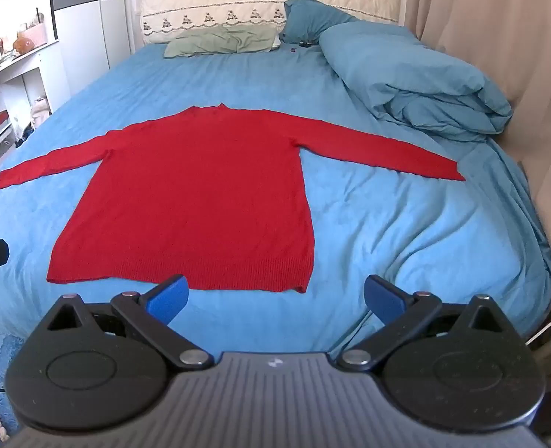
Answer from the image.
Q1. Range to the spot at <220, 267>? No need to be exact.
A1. around 0.38 m

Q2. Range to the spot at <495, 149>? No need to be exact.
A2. around 0.63 m

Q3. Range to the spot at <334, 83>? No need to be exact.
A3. around 0.95 m

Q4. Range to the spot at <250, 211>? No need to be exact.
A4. around 0.46 m

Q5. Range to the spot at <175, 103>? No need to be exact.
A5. around 0.82 m

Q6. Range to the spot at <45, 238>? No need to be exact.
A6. around 0.39 m

